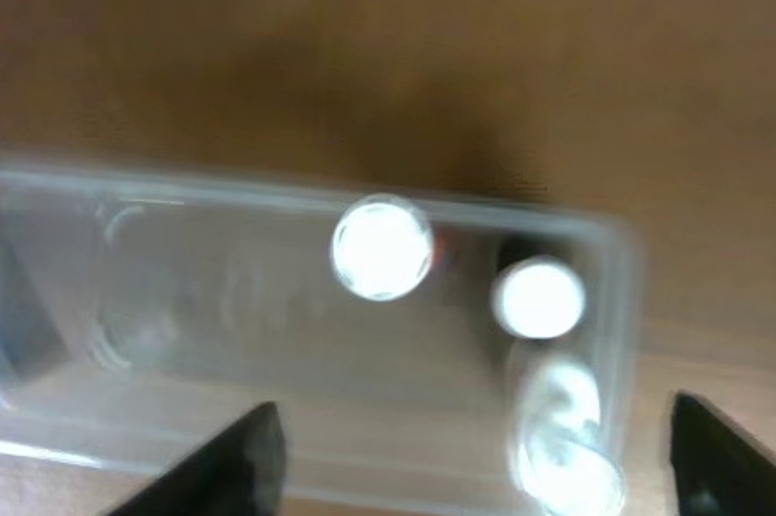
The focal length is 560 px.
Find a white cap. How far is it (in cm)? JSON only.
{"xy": [537, 300], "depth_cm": 22.0}
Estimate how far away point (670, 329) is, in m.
0.33
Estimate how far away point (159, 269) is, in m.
0.35
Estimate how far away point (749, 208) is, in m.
0.33
